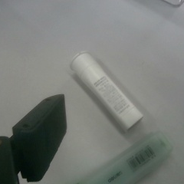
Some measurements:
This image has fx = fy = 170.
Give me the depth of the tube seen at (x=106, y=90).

About 0.153 m

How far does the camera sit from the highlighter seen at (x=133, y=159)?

About 0.132 m

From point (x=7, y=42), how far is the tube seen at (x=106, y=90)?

About 0.153 m

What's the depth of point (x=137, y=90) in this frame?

About 0.172 m

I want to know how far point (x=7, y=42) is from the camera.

About 0.225 m

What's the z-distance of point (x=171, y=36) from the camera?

About 0.192 m

